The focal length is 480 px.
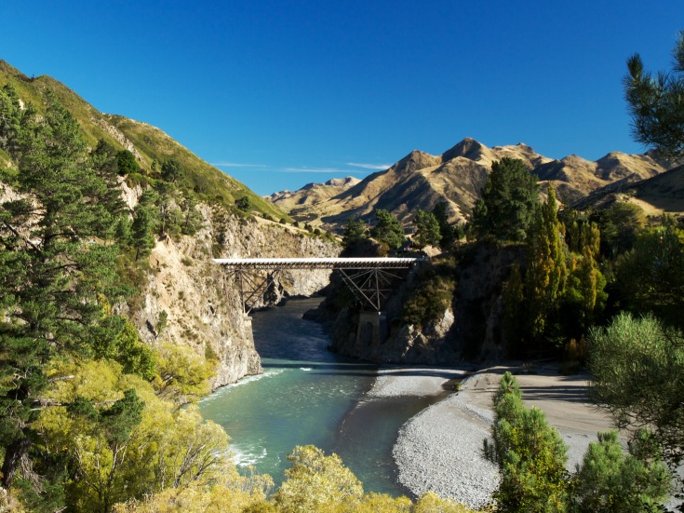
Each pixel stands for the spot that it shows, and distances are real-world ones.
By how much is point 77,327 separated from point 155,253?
26.3 metres

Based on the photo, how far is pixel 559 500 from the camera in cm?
1098

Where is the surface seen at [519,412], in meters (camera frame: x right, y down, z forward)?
(4.66, 4.10, 12.85)

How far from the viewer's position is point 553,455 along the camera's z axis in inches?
490

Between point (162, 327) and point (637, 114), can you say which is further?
point (162, 327)

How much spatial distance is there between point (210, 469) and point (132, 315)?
2023 centimetres

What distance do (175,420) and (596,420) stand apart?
85.0 ft

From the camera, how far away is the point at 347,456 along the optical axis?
2924cm

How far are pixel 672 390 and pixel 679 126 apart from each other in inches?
157

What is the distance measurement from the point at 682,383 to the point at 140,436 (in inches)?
784

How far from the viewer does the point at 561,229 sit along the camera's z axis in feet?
167

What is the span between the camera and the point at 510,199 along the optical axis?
59.4 meters

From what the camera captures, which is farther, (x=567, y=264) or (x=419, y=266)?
(x=419, y=266)

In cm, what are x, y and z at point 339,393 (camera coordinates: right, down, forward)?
(-29, 1207, 4284)

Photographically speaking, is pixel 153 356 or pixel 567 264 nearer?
pixel 153 356

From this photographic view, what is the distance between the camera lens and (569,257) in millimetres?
48530

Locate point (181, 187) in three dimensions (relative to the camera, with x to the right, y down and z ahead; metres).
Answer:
(-25.14, -10.78, 73.83)

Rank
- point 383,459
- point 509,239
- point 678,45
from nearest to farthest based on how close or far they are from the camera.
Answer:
point 678,45, point 383,459, point 509,239

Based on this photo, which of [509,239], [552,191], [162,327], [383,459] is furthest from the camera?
[509,239]

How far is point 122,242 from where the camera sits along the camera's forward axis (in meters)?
38.1

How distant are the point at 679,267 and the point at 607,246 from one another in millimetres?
60102

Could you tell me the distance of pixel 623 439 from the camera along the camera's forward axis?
2655cm

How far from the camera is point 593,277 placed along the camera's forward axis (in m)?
45.5
